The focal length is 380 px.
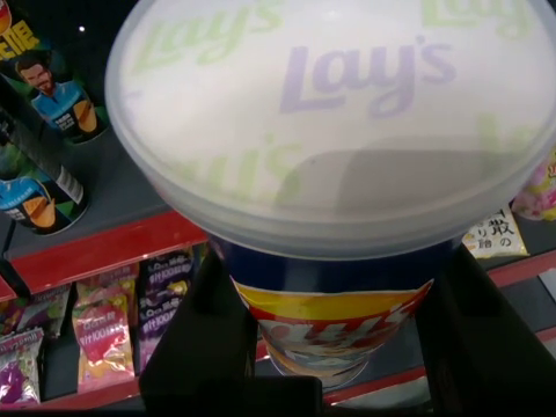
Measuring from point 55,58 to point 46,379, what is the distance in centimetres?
64.3

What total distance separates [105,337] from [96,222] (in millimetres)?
467

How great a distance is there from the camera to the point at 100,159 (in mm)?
440

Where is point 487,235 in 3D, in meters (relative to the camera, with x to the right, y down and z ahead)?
(0.393, 0.052, 0.679)

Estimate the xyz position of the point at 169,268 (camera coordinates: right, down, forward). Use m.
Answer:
(-0.226, 0.128, 0.813)

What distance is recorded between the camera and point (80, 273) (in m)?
0.387

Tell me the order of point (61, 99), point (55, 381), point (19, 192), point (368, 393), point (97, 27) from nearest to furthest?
point (19, 192) → point (61, 99) → point (97, 27) → point (55, 381) → point (368, 393)

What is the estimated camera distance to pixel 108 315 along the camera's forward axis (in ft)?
2.496

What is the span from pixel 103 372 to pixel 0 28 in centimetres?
60.2

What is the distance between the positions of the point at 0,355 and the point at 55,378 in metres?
0.121

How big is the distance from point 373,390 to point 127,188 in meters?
0.861

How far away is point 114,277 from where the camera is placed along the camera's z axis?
0.826 meters

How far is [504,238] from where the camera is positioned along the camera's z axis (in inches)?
26.53

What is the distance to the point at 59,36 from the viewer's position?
0.522 m

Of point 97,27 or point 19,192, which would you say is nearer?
point 19,192

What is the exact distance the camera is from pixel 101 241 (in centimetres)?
37.2

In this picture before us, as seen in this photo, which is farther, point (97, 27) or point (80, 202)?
point (97, 27)

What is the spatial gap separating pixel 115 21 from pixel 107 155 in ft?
0.677

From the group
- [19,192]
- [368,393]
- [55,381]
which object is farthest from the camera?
[368,393]

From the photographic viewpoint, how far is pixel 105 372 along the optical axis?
0.728 metres

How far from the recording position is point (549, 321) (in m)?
0.939

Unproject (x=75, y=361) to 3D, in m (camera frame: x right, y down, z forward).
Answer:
(-0.396, 0.304, 0.766)
